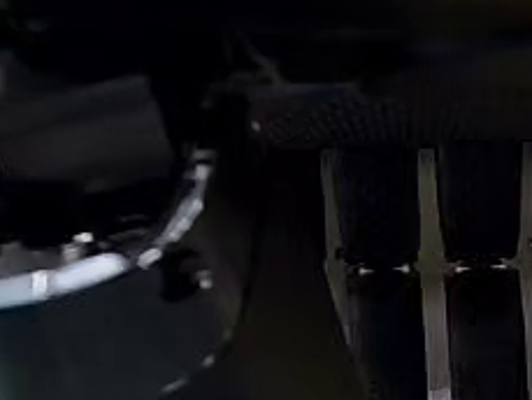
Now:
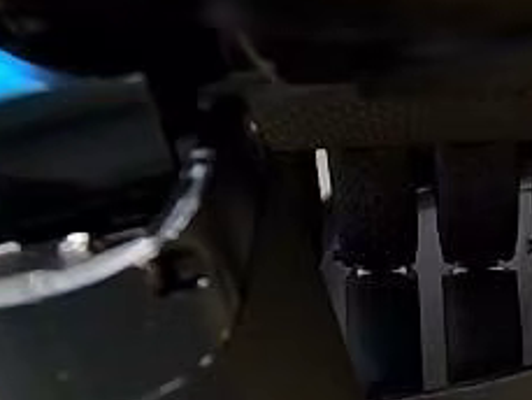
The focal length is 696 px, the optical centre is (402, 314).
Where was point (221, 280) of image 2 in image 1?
on the gripper
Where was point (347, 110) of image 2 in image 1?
on the gripper
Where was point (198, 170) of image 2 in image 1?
on the gripper
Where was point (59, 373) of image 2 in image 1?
on the gripper
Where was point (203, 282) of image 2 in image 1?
on the gripper
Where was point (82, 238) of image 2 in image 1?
on the gripper
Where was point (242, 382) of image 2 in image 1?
on the gripper
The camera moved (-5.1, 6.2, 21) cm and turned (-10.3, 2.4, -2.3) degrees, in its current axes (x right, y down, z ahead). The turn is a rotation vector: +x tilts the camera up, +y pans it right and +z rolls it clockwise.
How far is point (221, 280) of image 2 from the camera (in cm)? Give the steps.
In image 1: it moves with the camera, so can't triangulate
Estimated depth ≈ 5.1 cm
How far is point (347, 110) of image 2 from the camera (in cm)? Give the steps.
In image 1: it moves with the camera, so can't triangulate
Estimated depth ≈ 6.6 cm
